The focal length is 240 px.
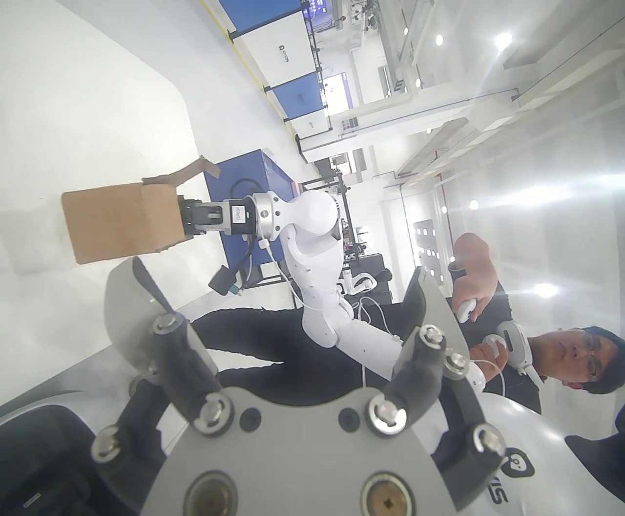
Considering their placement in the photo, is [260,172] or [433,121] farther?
[433,121]

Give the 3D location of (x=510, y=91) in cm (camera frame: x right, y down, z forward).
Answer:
(434.8, -348.7, 447.9)

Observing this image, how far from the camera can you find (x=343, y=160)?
7.17 metres

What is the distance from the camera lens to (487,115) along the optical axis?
4726mm

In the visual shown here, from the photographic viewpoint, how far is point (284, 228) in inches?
14.96

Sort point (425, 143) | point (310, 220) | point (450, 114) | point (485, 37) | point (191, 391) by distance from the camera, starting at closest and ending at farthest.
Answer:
1. point (191, 391)
2. point (310, 220)
3. point (485, 37)
4. point (450, 114)
5. point (425, 143)

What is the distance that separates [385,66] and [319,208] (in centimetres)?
729.8

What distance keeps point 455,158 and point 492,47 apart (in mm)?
2839

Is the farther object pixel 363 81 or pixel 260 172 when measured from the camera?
pixel 363 81

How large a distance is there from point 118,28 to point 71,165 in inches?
71.40

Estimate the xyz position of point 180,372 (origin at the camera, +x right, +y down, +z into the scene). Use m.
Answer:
(-0.035, 0.032, 0.064)

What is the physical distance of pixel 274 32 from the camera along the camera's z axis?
3.21 metres

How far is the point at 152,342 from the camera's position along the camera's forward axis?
7.2cm

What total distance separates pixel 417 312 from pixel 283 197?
3.313 ft

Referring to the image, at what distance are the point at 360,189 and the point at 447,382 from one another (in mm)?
7792

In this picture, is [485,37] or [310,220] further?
[485,37]

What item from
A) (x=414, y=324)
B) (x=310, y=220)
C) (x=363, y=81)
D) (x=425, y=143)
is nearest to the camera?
(x=414, y=324)

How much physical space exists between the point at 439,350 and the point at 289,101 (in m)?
5.75

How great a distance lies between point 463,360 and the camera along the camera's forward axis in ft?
0.26

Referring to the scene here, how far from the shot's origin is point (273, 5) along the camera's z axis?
282.7 cm

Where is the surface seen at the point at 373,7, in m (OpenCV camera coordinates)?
(1.592, -5.699, 4.895)

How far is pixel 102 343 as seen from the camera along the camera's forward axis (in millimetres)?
340

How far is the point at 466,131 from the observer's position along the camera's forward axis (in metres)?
5.61
